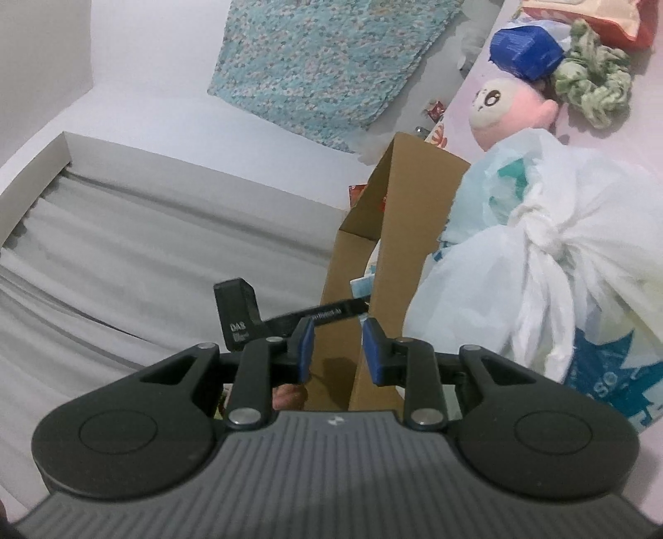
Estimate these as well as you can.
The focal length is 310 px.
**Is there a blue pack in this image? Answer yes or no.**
yes

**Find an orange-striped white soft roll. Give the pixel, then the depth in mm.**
no orange-striped white soft roll in this image

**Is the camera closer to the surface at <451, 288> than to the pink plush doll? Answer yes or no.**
yes

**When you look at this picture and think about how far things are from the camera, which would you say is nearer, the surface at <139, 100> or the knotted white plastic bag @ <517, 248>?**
the knotted white plastic bag @ <517, 248>

